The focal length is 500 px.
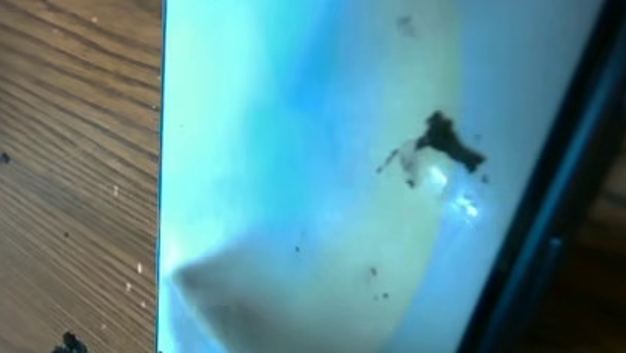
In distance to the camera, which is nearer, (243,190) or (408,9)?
(408,9)

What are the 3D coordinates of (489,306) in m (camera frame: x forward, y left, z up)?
(0.076, -0.025, -0.019)

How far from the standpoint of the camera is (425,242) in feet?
0.25

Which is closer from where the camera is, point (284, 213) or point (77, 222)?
point (284, 213)

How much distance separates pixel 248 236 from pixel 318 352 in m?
0.03

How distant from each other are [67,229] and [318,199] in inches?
3.97

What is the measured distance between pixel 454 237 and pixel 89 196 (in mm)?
103

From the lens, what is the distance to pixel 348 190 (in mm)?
79

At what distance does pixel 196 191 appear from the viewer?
0.10 metres

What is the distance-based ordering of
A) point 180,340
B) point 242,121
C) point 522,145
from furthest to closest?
point 180,340 > point 242,121 > point 522,145

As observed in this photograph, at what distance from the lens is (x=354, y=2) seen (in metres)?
0.07

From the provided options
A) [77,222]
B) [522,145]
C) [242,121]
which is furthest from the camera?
[77,222]

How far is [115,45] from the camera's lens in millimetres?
110

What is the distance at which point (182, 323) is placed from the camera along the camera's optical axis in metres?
0.11

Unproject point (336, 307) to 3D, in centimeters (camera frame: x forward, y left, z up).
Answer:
(8.6, -0.4, -2.3)

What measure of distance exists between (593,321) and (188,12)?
0.264ft

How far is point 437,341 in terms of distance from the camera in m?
0.08

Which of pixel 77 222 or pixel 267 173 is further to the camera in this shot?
pixel 77 222

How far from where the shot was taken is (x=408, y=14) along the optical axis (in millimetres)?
68

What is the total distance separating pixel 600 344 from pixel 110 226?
113mm

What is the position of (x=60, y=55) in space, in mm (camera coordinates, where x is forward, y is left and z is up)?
(121, 66, 32)

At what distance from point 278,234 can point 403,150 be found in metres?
0.03

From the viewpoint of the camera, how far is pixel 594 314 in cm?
7.6
